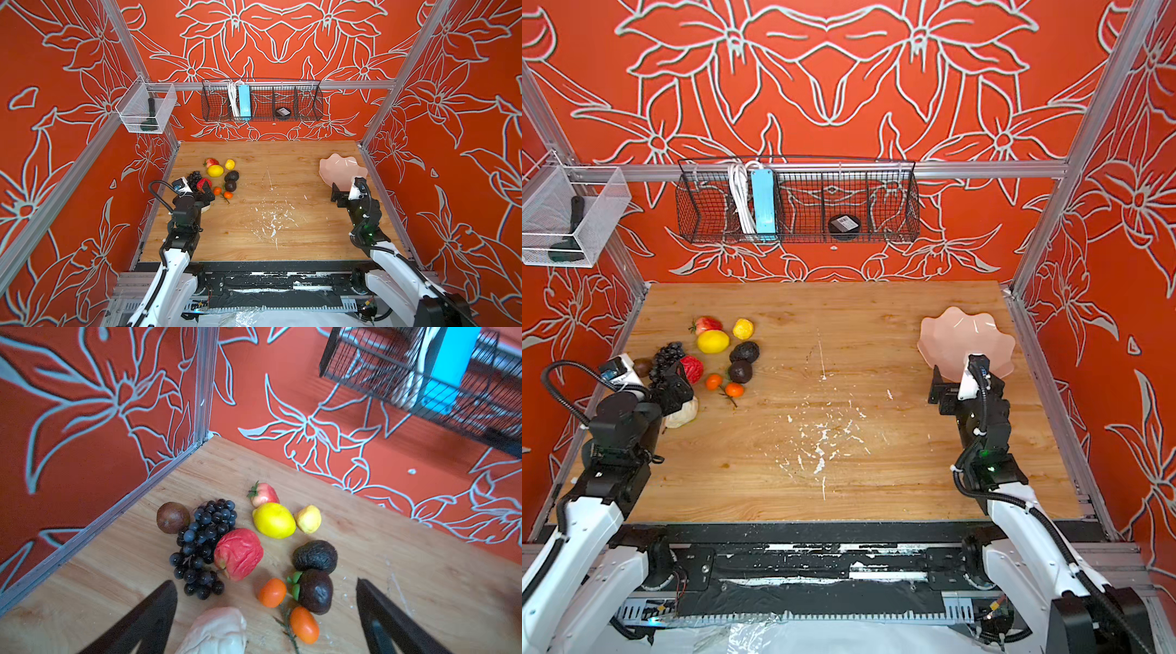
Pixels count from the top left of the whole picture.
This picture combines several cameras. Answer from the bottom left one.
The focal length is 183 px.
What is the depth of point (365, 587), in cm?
8.7
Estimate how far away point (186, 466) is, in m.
0.456
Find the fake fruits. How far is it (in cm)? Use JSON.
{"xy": [239, 553], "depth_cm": 26.8}
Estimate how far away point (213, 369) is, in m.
0.498
